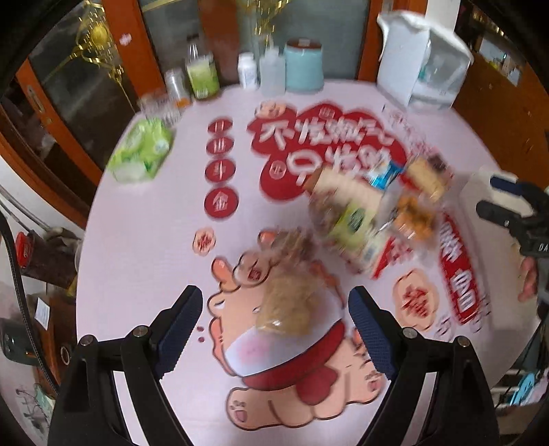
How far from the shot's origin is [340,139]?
1.218ft

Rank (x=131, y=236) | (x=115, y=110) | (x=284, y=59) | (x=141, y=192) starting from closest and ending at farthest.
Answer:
(x=131, y=236) < (x=141, y=192) < (x=284, y=59) < (x=115, y=110)

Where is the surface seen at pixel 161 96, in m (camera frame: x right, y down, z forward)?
(-0.263, -0.321, 0.369)

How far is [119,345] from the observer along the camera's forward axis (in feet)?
0.198

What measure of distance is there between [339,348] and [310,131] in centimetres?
37.7

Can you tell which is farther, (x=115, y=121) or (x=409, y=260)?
(x=115, y=121)

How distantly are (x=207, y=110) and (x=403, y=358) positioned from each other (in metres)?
0.548

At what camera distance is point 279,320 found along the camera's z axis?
0.703 feet

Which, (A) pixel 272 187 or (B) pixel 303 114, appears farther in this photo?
(B) pixel 303 114

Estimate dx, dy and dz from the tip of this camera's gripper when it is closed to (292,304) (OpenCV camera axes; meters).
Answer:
(0.022, 0.044, 0.092)

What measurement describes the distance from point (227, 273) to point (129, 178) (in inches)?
11.09

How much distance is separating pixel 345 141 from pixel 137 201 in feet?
1.349

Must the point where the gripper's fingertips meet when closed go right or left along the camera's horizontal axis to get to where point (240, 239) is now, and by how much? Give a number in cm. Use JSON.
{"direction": "left", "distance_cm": 4.4}

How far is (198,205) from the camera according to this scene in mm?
315

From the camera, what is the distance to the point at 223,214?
12.08 inches

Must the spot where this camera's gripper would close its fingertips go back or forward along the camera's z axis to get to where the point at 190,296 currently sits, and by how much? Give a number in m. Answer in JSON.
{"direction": "back", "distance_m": 0.032}

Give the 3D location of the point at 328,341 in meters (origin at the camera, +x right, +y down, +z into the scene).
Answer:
(0.069, 0.133, 0.228)

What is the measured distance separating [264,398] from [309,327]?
0.360ft

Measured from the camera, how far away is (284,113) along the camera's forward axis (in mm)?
412

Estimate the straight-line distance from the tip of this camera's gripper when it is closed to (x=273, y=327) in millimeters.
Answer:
106

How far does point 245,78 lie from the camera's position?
0.427m

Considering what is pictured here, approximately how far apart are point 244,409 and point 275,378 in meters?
0.060

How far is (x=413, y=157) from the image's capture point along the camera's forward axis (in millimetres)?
354

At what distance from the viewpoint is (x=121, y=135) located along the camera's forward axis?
1.876ft

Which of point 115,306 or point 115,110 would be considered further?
point 115,110

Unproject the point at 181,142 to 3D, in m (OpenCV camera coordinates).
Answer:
(-0.191, -0.189, 0.386)

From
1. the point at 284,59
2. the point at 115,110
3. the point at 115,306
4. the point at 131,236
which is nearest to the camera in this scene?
the point at 115,306
